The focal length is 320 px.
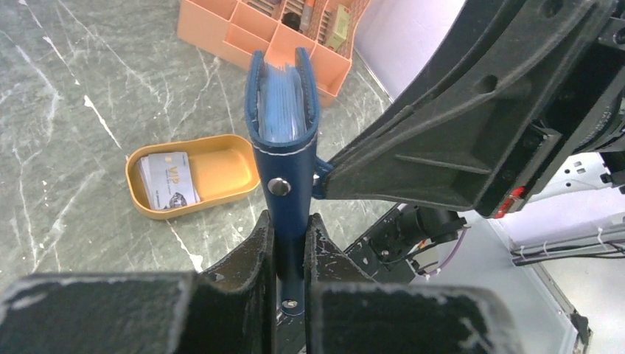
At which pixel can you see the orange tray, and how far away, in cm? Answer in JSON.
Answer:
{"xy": [224, 167], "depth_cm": 52.8}

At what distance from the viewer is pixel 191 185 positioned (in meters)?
0.47

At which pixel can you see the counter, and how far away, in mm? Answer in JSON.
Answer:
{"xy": [73, 110], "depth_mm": 459}

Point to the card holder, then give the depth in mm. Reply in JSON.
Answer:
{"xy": [284, 147], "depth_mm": 84}

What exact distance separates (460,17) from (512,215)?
2.602 feet

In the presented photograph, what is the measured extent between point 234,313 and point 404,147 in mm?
113

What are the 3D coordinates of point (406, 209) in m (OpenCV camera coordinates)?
(0.198, 0.063, 0.666)

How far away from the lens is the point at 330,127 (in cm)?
67.8

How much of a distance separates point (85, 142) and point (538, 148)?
1.731 ft

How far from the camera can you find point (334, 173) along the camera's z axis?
5.50 inches

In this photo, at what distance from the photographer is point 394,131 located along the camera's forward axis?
5.37 inches

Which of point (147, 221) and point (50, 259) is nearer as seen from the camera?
point (50, 259)

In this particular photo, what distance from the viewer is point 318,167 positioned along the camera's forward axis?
5.58 inches

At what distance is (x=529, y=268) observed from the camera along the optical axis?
2.632 feet

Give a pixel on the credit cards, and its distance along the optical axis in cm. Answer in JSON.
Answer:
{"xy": [170, 180], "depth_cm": 45.7}

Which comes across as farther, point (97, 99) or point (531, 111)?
point (97, 99)

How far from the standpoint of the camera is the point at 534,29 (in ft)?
0.39

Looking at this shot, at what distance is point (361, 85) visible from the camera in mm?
781

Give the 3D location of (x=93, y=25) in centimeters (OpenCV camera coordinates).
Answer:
(-36.4, -25.6, 52.4)

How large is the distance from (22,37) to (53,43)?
35 millimetres

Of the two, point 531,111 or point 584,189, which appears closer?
point 531,111
